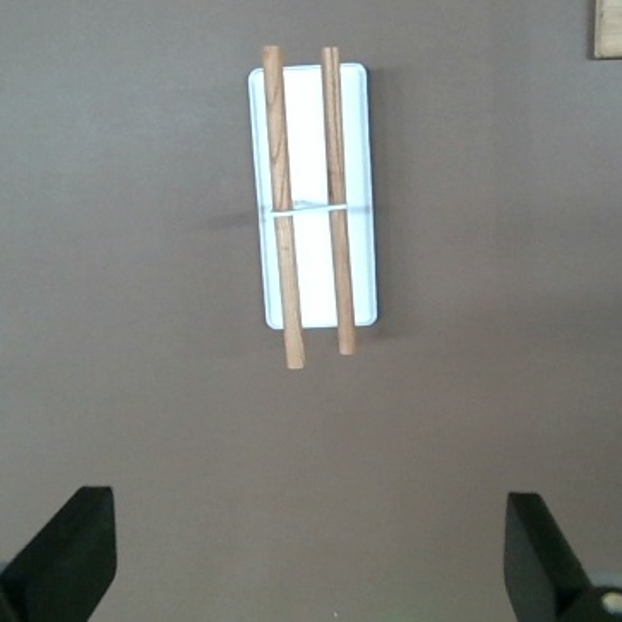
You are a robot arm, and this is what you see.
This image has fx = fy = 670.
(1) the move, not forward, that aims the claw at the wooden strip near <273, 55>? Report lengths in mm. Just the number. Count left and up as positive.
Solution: [+47, +192]
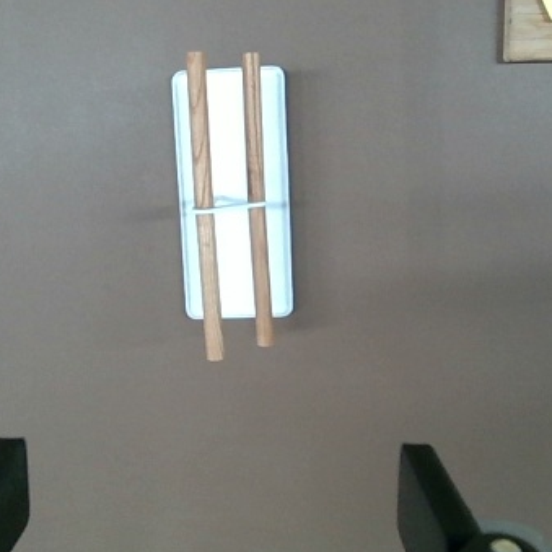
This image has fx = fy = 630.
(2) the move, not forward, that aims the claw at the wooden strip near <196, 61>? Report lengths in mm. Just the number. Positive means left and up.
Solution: [+33, +168]
